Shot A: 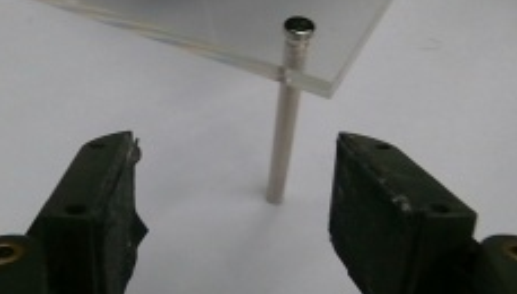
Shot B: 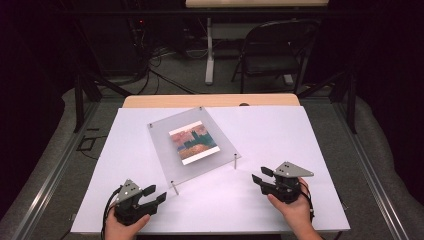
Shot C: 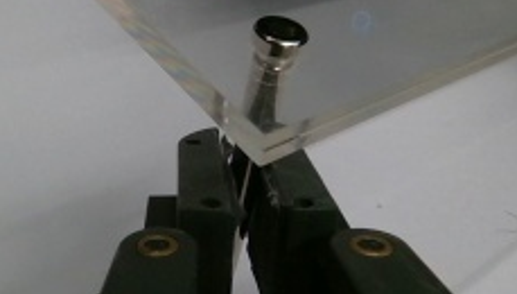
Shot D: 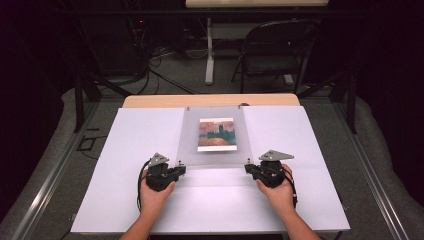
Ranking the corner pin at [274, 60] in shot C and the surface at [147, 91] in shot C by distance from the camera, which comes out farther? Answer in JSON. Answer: {"result": "surface at [147, 91] in shot C"}
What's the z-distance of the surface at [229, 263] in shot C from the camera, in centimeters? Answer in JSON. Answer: {"result_cm": 8}
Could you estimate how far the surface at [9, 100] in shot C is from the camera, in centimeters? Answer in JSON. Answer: {"result_cm": 14}
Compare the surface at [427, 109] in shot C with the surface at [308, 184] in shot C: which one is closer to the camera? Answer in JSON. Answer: {"result": "surface at [308, 184] in shot C"}
